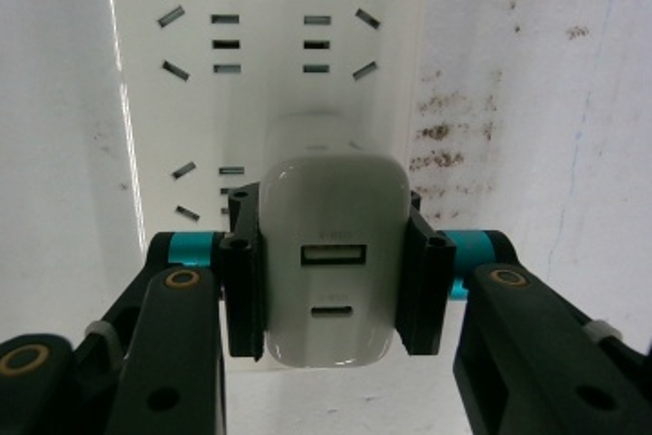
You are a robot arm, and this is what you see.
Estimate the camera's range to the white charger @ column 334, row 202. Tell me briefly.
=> The white charger @ column 334, row 202 has a depth from the camera of 8.4 cm.
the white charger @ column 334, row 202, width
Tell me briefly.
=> The span of the white charger @ column 334, row 202 from edge to edge is 3.2 cm.
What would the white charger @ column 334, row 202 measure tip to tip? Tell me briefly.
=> The estimated length of the white charger @ column 334, row 202 is 7.0 cm.
